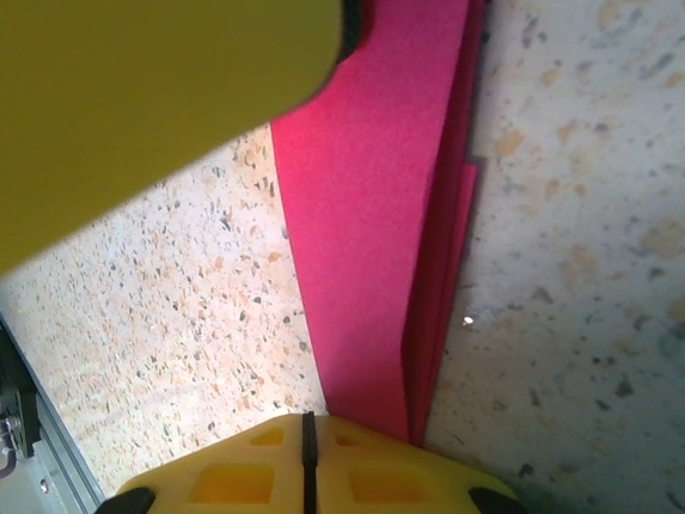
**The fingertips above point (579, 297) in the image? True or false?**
false

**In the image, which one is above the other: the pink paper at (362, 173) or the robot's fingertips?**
the pink paper at (362, 173)

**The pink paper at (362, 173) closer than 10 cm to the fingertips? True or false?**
true

